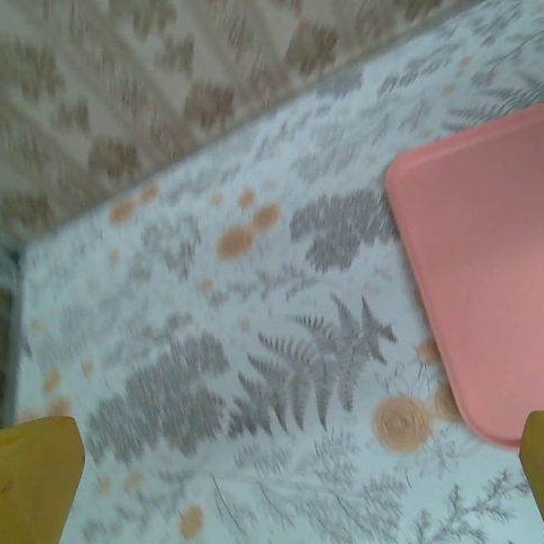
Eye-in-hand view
> Which way, and how far, should the hand shift sideways to be centered on the pink tray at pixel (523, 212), in m? Return JSON. Use signs: + is right.
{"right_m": 0.183}
> what's the forward distance to the pink tray from the fingertips along the tool axis
In m, please. Return JSON.
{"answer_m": 0.270}
